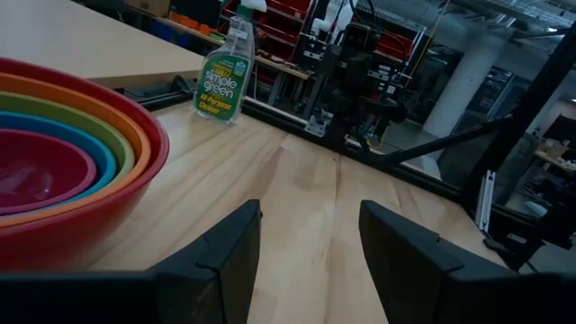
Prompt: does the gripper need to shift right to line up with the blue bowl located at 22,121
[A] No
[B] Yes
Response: [A] No

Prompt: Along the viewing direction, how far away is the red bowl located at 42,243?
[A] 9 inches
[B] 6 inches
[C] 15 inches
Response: [B] 6 inches

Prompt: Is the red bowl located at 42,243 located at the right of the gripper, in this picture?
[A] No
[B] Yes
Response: [A] No

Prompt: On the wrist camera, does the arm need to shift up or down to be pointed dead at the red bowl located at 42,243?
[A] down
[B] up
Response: [A] down

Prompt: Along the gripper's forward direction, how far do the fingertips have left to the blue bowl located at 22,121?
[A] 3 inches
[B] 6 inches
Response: [B] 6 inches

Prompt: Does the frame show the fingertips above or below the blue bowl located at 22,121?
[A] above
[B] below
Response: [B] below

